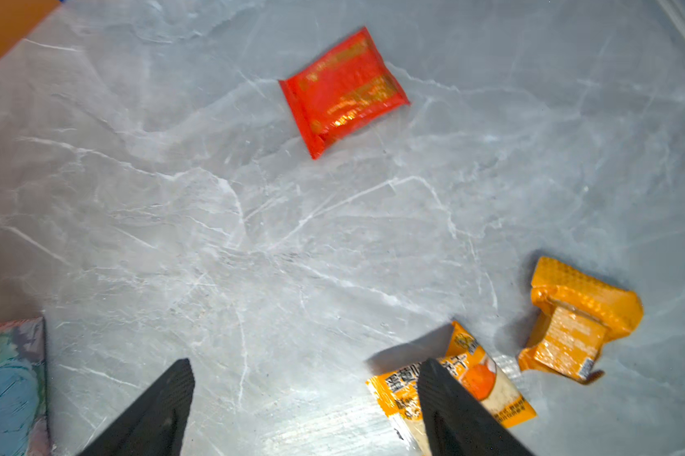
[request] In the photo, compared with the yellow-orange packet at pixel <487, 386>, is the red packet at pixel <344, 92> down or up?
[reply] up
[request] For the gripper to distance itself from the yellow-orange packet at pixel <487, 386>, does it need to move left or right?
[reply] left
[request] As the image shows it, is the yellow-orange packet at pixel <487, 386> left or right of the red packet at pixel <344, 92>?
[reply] right
